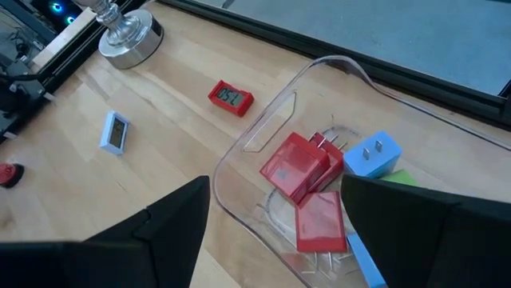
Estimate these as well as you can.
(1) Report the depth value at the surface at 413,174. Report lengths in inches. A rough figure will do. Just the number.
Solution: 11
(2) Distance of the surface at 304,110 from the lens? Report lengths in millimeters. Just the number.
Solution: 341
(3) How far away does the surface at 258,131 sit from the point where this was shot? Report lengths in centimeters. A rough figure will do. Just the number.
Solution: 35
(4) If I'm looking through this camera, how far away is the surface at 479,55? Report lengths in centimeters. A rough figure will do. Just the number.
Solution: 117
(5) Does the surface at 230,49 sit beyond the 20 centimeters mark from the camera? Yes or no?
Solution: Yes.
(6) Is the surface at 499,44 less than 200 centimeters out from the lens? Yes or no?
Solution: Yes.
